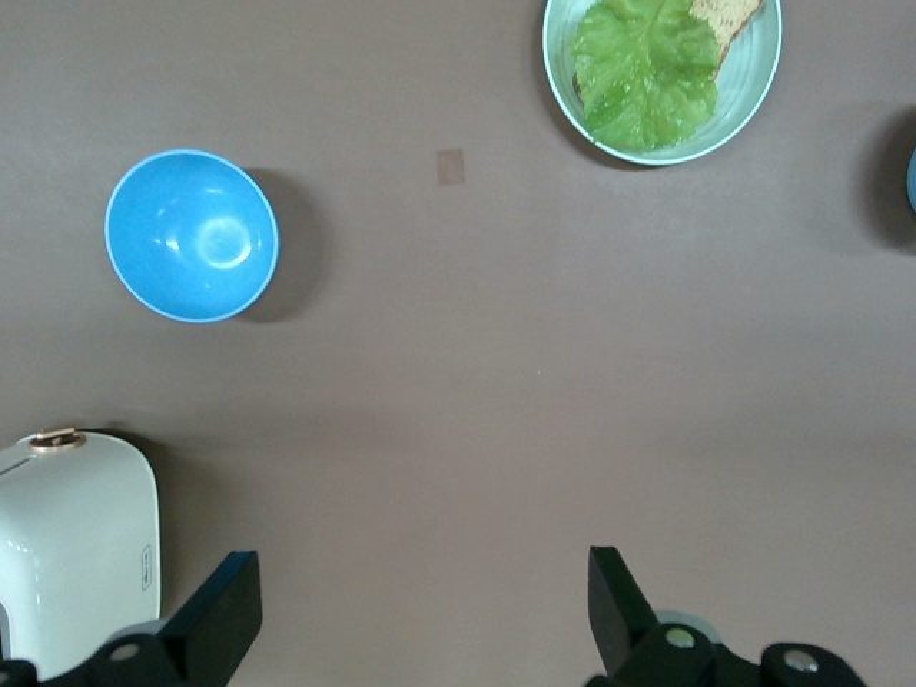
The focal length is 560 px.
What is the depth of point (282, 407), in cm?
51.9
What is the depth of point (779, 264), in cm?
50.7
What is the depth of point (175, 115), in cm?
47.1
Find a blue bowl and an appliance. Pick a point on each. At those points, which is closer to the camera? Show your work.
Blue bowl: at (192, 236), depth: about 47.9 cm
Appliance: at (78, 490), depth: about 42.5 cm
Depths: 42.5 < 47.9
Answer: appliance
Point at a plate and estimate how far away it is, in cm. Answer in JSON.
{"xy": [752, 60], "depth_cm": 46.5}
